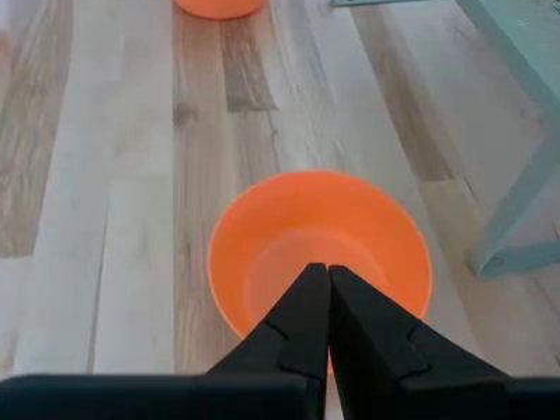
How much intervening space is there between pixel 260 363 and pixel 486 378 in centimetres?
2.9

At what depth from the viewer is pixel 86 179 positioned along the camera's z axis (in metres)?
0.321

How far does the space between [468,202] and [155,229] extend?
0.713 feet

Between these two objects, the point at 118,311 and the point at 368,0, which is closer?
the point at 118,311

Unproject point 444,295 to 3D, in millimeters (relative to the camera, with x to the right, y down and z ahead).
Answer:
(102, 53, 280)

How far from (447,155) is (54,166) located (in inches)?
11.44

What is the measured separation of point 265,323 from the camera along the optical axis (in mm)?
74

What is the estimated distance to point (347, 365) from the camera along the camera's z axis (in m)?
0.084

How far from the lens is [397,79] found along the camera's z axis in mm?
395

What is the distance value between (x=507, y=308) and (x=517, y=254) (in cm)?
4.1

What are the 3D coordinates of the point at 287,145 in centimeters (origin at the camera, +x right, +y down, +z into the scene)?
(0.6, -4.9, 34.6)

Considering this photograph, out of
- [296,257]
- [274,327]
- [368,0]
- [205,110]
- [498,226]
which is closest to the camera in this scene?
[274,327]

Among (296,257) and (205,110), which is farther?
(205,110)

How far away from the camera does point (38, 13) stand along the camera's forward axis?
42.9 cm

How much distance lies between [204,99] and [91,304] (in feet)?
0.606

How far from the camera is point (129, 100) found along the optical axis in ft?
1.205

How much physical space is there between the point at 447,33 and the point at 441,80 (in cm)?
7.4

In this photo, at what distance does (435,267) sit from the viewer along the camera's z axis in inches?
11.48

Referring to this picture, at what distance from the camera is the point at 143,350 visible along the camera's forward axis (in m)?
0.255

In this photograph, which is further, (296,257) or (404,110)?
(404,110)

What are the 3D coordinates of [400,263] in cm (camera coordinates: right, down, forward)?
(7.1, 3.1, 26.7)

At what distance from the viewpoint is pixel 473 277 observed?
0.289m

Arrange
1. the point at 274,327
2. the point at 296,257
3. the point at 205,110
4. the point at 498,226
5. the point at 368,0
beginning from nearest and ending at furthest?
the point at 274,327 < the point at 498,226 < the point at 296,257 < the point at 205,110 < the point at 368,0
